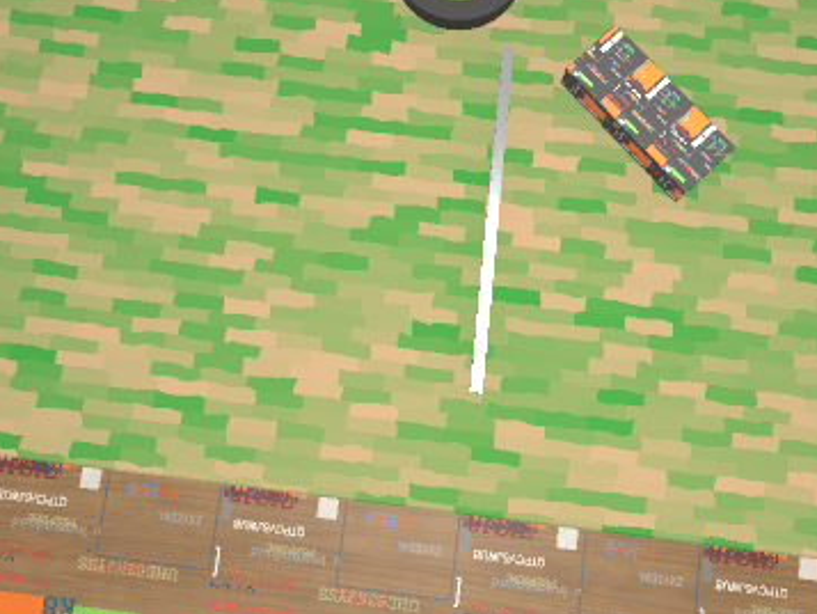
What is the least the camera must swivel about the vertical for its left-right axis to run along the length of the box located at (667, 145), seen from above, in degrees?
48
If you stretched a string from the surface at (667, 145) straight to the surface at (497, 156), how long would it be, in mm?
135
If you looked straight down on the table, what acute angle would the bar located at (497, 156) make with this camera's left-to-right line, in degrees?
84
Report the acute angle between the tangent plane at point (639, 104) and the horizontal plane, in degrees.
0
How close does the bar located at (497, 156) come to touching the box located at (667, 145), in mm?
42
